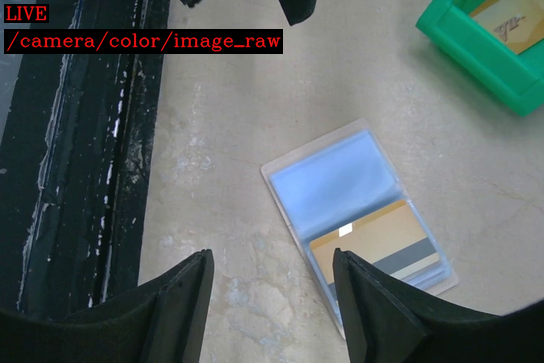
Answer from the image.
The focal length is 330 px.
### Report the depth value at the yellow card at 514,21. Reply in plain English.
Looks like 30.6 cm.

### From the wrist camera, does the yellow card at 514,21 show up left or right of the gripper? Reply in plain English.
Right, that's it.

